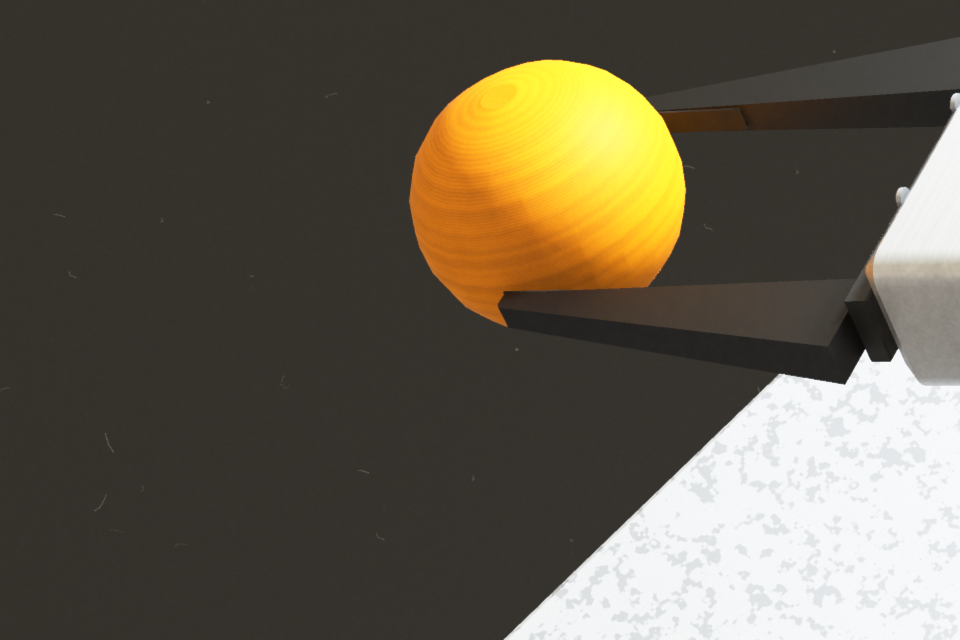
Which of the point at (352, 553) and the point at (888, 253) is at the greater distance from the camera?

the point at (352, 553)

Between the point at (888, 253) and the point at (466, 315), how far is it?

~161 centimetres

whether the point at (761, 319) is farther from the viewer than the point at (787, 524)
Return a boolean.

false

Work out how far the point at (786, 363) is from the camera's viewpoint.

~93 centimetres

Find the depth of the point at (774, 143).

~254 centimetres

depth of the point at (466, 315)

~251 centimetres

